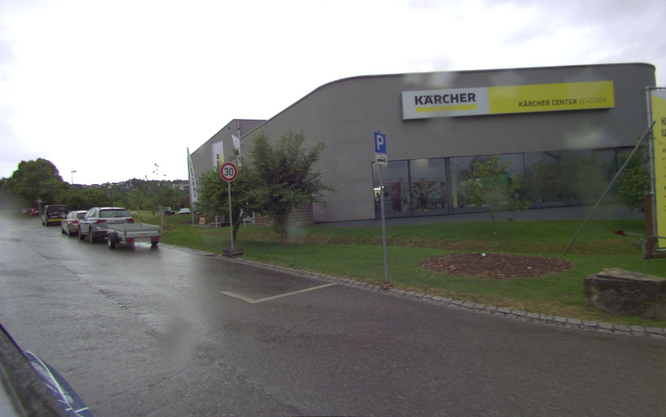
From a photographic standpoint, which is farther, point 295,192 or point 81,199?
point 81,199

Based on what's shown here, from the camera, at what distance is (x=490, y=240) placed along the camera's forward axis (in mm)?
13859

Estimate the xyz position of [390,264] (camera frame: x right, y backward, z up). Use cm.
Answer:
(162, -901, -143)

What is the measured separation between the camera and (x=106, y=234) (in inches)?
588

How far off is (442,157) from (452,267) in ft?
39.8

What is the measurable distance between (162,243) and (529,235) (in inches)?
632

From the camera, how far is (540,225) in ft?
54.2

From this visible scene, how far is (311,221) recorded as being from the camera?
799 inches

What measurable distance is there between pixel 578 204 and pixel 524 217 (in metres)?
3.19

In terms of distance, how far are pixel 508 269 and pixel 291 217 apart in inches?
296

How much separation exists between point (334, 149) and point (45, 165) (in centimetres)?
6791

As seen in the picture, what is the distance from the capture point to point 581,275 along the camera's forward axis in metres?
7.08

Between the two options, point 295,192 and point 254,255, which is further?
point 295,192

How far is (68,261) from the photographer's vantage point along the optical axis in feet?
35.9

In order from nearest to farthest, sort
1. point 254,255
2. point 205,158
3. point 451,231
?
point 254,255, point 451,231, point 205,158

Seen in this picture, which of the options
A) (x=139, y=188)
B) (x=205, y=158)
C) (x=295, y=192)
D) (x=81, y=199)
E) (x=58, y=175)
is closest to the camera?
(x=295, y=192)

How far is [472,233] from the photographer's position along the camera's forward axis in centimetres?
1515

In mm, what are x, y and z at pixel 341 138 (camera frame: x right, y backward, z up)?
(734, -19250, 3737)

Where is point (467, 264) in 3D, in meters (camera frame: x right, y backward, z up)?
(3.49, -8.68, -1.39)

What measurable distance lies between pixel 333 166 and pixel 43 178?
6658cm

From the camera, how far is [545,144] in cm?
1940

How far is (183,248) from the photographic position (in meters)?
13.8

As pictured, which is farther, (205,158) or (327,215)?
(205,158)
